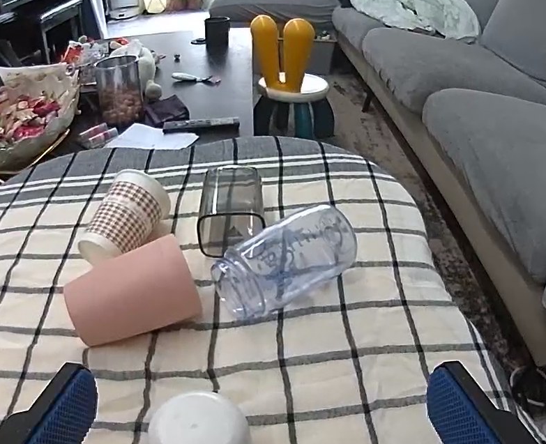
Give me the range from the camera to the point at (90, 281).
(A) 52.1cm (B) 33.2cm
(B)

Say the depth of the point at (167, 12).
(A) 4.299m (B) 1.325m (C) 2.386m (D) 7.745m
(A)

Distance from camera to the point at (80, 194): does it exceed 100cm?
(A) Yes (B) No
(B)

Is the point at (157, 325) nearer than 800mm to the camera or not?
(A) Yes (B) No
(A)

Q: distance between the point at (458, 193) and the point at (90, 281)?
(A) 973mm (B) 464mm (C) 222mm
(A)

